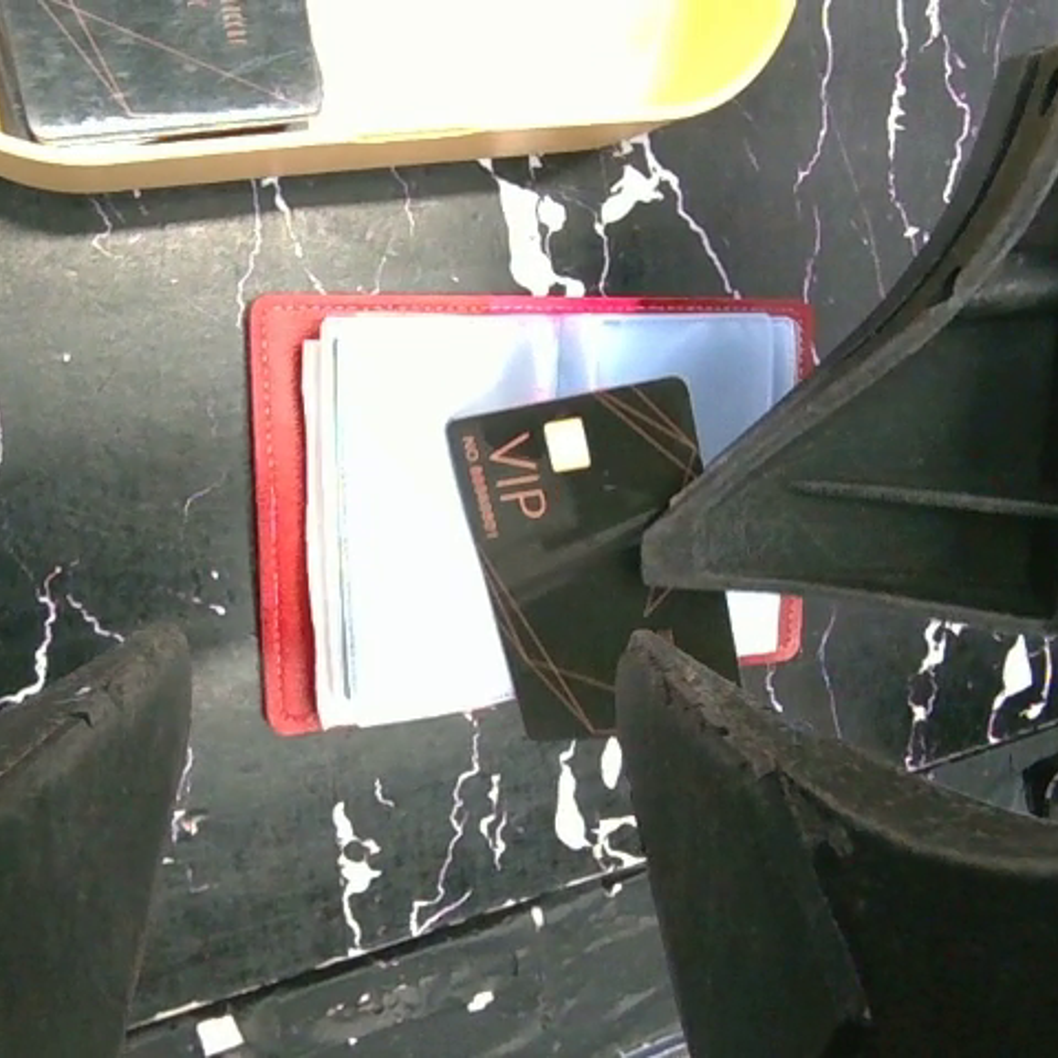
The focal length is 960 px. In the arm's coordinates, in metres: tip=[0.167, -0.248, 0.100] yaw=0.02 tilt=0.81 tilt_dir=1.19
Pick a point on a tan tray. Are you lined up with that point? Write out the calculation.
Tan tray: at (461, 78)
Spot straight below the gripper: (274, 566)
Offset right in the picture ≈ 0.046 m
Offset up in the picture ≈ 0.113 m
Picture right, in the arm's axes = (cos(yaw), sin(yaw)) = (cos(0.02), sin(0.02)) = (1.000, 0.020)
Picture up, in the arm's axes = (-sin(yaw), cos(yaw)) = (-0.020, 1.000)
Move = offset right * picture right + offset up * picture up = 0.046 * (1.000, 0.020) + 0.113 * (-0.020, 1.000) = (0.044, 0.114) m
Target = tip + move = (0.167, -0.248) + (0.044, 0.114) = (0.211, -0.134) m
Distance to move = sqrt(0.044^2 + 0.114^2) = 0.122 m
Lined up (within 0.02 m)? 0.122 >= 0.02, so no
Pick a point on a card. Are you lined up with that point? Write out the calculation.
Card: at (578, 463)
Spot straight below the gripper: (274, 566)
Offset right in the picture ≈ 0.061 m
Offset up in the picture ≈ 0.025 m
Picture right, in the arm's axes = (cos(yaw), sin(yaw)) = (cos(0.02), sin(0.02)) = (1.000, 0.020)
Picture up, in the arm's axes = (-sin(yaw), cos(yaw)) = (-0.020, 1.000)
Move = offset right * picture right + offset up * picture up = 0.061 * (1.000, 0.020) + 0.025 * (-0.020, 1.000) = (0.060, 0.026) m
Target = tip + move = (0.167, -0.248) + (0.060, 0.026) = (0.227, -0.222) m
Distance to move = sqrt(0.060^2 + 0.026^2) = 0.065 m
Lined up (within 0.02 m)? 0.065 >= 0.02, so no
